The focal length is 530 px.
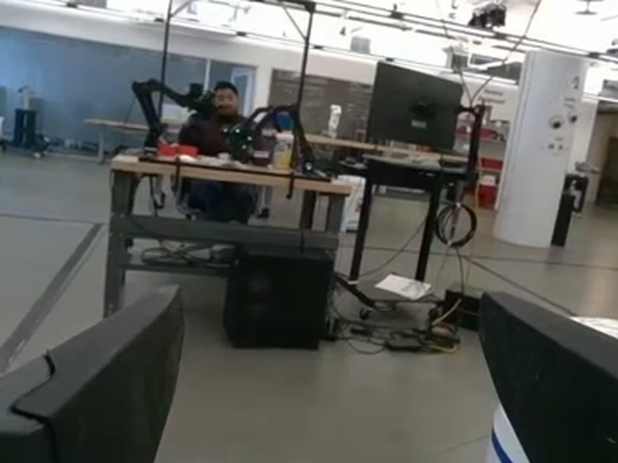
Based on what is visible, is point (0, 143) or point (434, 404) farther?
point (0, 143)

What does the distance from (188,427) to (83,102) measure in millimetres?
4087

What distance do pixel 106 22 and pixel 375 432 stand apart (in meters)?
4.42

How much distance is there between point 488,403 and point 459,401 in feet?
0.38

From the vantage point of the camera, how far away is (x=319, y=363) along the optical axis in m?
2.11

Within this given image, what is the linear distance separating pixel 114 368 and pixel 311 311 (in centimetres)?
217.2

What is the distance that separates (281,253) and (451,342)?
0.90 metres

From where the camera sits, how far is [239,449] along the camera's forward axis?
154.5 centimetres

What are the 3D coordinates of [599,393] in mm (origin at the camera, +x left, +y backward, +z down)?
(-40, -75, 22)

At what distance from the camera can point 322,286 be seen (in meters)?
2.21

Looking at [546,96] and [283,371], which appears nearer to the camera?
[283,371]

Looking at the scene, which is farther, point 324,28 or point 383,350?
point 324,28

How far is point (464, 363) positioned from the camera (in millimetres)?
2280

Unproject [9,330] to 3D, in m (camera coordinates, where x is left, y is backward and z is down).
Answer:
(1.183, -2.044, 0.392)

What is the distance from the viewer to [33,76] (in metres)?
4.72

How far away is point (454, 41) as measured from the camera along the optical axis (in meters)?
4.98

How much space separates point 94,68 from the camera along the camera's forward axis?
15.664ft

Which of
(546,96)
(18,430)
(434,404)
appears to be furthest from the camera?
(546,96)

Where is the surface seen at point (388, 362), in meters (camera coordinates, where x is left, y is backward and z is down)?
(-0.322, -2.202, 0.532)

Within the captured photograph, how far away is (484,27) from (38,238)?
13.833 feet

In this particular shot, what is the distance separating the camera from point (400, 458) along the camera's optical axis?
1.61m

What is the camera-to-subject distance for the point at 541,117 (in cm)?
428.0

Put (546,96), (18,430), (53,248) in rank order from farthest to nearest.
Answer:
(546,96), (53,248), (18,430)
